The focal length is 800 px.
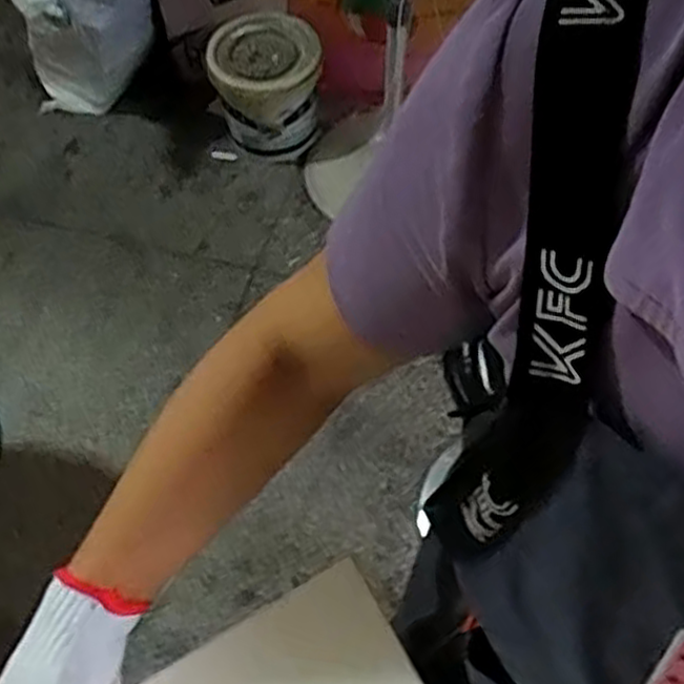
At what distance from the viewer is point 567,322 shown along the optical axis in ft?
0.875

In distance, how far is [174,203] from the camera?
70.48 inches

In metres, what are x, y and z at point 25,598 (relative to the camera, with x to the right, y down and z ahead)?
(-0.541, 0.439, 1.351)

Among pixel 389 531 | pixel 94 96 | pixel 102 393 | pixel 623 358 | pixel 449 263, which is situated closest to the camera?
pixel 623 358

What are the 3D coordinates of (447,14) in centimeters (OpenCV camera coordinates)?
(19.5, -61.0, 149.0)

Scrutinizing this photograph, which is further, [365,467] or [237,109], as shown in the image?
[237,109]

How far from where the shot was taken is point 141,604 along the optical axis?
0.471 metres

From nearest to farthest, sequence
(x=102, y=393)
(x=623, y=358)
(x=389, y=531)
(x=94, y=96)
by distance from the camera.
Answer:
1. (x=623, y=358)
2. (x=389, y=531)
3. (x=102, y=393)
4. (x=94, y=96)

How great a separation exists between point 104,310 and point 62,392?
196mm

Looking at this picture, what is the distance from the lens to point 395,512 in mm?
1394

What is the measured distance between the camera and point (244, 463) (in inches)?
18.49

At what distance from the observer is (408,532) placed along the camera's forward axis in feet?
4.537

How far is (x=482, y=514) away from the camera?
13.20 inches

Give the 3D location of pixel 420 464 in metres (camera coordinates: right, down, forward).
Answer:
(0.143, 0.223, 1.441)

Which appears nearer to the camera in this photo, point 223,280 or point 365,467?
point 365,467

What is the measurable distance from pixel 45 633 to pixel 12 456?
44.92 inches

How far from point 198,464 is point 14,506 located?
1120mm

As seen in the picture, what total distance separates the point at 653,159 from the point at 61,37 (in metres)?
1.693

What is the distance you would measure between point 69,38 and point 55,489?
943mm

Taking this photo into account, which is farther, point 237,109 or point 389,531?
point 237,109

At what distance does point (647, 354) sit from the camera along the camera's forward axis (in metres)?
0.253

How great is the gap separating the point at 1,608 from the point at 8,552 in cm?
9.5

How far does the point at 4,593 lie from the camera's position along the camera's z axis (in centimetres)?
135.9
